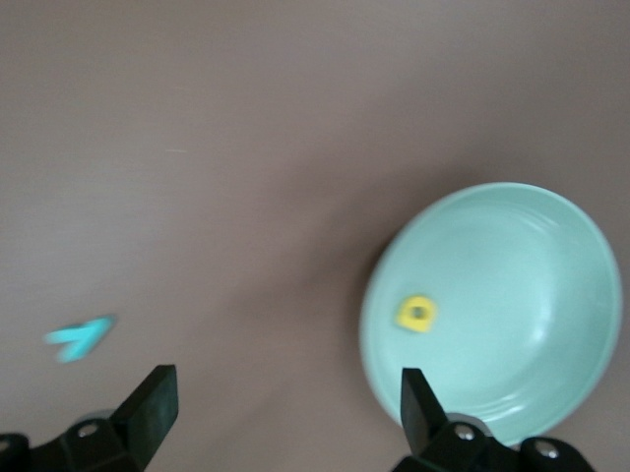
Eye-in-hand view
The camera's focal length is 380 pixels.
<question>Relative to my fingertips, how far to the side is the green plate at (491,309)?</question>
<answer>right 145 mm</answer>
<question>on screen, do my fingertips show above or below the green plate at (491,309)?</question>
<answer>below</answer>
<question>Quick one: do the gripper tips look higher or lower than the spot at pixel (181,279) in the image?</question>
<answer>lower</answer>
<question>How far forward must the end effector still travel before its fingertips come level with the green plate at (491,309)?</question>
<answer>about 125 mm</answer>
